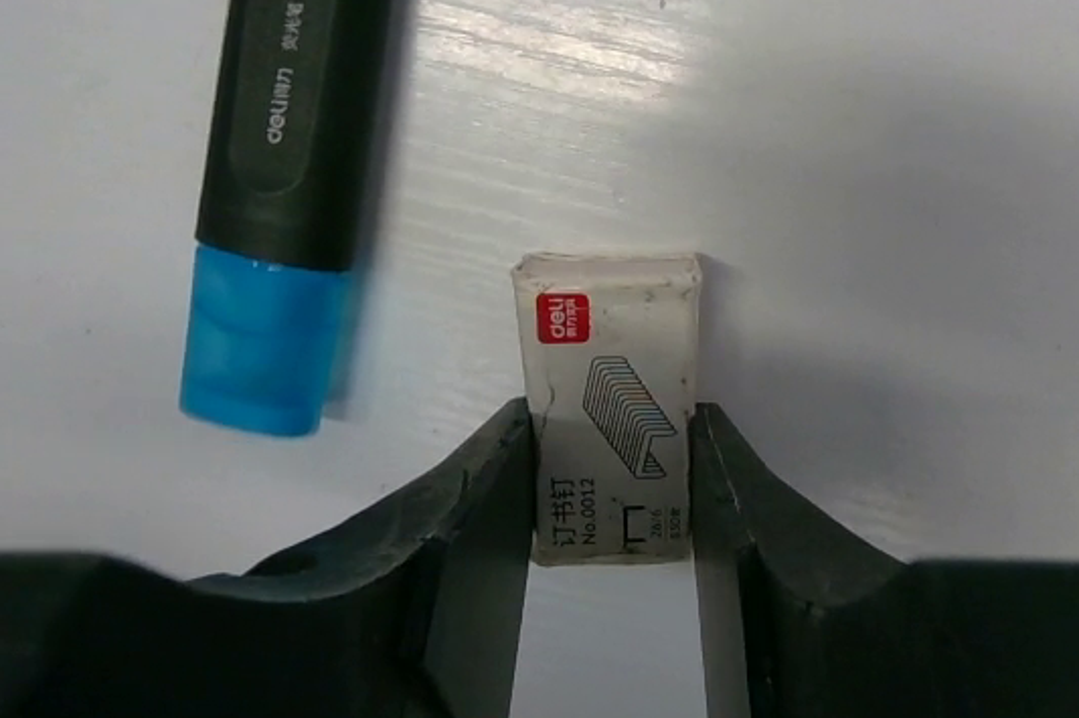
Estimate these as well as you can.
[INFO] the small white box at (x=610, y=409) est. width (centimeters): 2.7
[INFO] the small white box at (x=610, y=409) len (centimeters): 5.2
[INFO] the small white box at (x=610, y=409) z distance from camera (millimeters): 131
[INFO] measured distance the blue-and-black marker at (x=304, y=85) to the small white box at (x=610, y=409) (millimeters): 72
